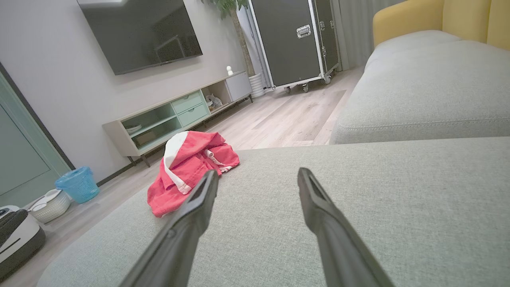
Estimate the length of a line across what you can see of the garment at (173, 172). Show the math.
Actual size ≈ 19.7 cm
Edges: (147, 192), (222, 138)
Size in pixels = sqrt((222 - 147)^2 + (192 - 138)^2) = 92 px
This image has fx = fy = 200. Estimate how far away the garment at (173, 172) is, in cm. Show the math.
Distance = focal length * actual size / size in pixels = 200 * 19.7 / 92 = 42.8 cm
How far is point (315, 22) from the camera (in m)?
2.114
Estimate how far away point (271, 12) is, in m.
2.244
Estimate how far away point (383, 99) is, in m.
0.557
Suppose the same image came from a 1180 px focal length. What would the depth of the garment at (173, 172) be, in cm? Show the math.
Distance = focal length * actual size / size in pixels = 1180 * 19.7 / 92 = 252.7 cm
